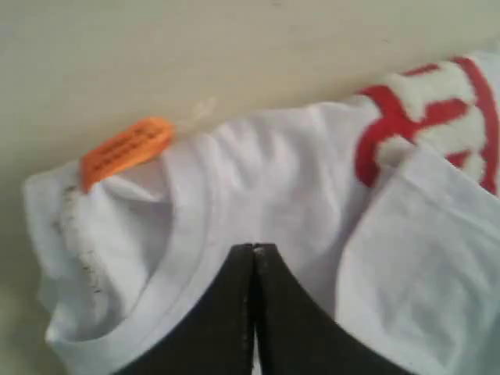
**Question:** Report the distance the small orange neck tag at pixel (126,149) lies ahead of the fingertips along the gripper's heading. Roughly is fine.
**Answer:** 7 centimeters

**Question:** What lateral and vertical jog brings the TCP onto the line toward the small orange neck tag at pixel (126,149)? Roughly is fine.
**Answer:** 6 centimeters to the left, then 2 centimeters up

